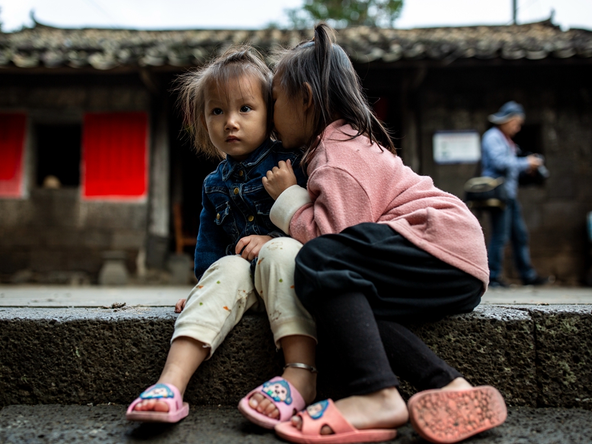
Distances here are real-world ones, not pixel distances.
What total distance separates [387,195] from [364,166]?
0.37ft

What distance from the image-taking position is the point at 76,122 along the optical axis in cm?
615

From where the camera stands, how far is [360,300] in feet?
3.89

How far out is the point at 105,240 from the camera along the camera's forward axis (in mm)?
5926

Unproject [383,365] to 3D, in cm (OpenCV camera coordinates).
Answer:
(21, 34, 112)

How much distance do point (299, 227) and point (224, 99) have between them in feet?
1.75

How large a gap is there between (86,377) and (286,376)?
2.13ft

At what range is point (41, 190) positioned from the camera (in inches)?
233

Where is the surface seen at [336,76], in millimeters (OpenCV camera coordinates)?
(126, -457, 1459)

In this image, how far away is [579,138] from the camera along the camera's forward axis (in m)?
6.04

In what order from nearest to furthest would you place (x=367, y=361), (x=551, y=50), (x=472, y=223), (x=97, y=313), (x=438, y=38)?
(x=367, y=361) → (x=472, y=223) → (x=97, y=313) → (x=551, y=50) → (x=438, y=38)

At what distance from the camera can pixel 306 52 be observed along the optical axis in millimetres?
1471

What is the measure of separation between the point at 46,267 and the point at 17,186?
1114mm

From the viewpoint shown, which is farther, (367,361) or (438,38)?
(438,38)

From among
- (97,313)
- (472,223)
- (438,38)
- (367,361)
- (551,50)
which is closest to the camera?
(367,361)

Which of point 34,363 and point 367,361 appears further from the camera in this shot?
point 34,363

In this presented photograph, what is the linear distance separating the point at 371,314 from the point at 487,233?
5.34 meters

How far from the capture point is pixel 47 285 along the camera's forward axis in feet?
18.8

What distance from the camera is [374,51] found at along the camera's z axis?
5295 millimetres

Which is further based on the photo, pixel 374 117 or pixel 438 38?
pixel 438 38

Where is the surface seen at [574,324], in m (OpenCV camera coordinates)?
(0.85, 0.31, 1.43)

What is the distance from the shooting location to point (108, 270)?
5.80 metres

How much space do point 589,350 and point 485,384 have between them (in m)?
0.33
